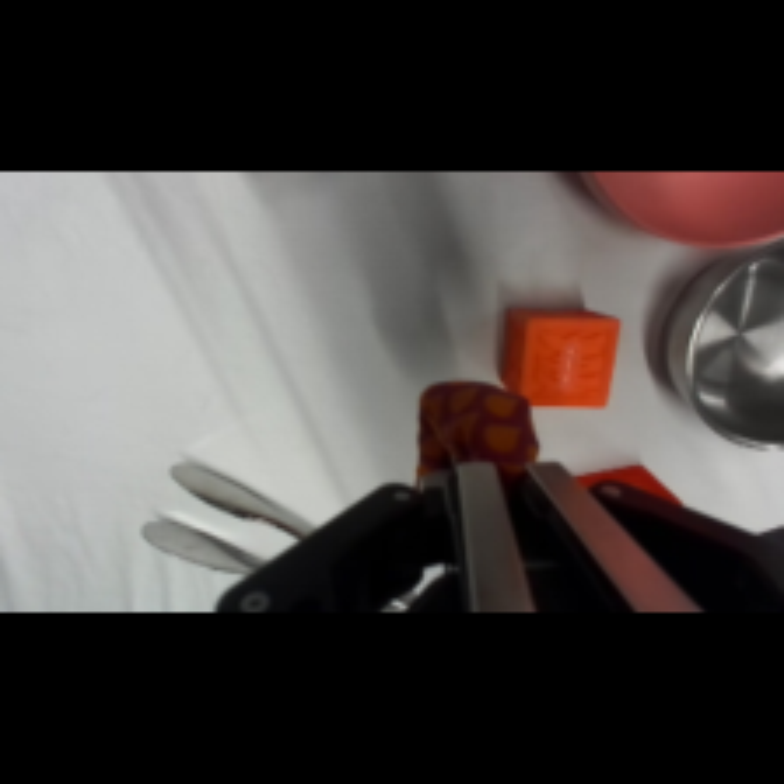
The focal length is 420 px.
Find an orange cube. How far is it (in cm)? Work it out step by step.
Position in the image: (568, 358)
Edges: (557, 405), (562, 314)
Span in pixels = √((562 - 557)² + (405 - 314)²) = 91 px
Real span ≈ 5.7 cm
Distance = focal length × real span / span in pixels = 420 × 5.7 / 91 = 26.3 cm
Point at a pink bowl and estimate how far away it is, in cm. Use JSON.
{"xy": [691, 208], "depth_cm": 26.0}
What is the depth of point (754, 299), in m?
0.290
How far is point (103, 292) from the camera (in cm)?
29.7
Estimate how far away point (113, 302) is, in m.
0.299
